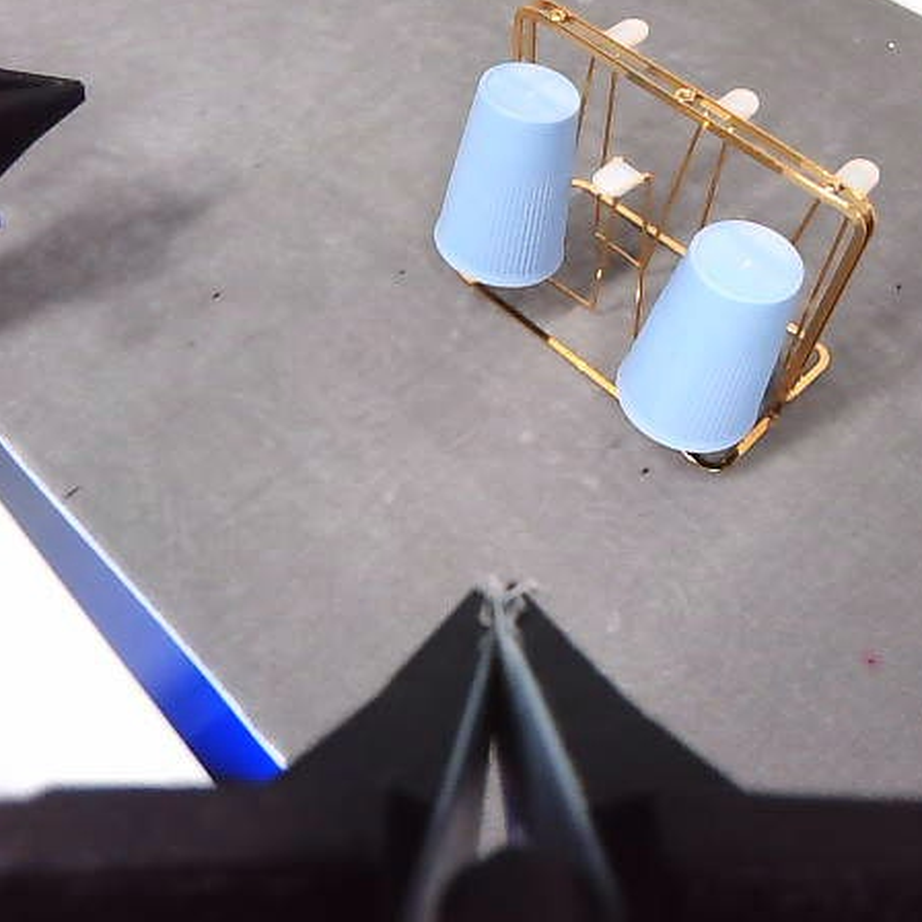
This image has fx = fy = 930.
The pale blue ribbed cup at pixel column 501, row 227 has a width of 2.5 inches.
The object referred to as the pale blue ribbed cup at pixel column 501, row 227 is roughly 4.9 inches long.
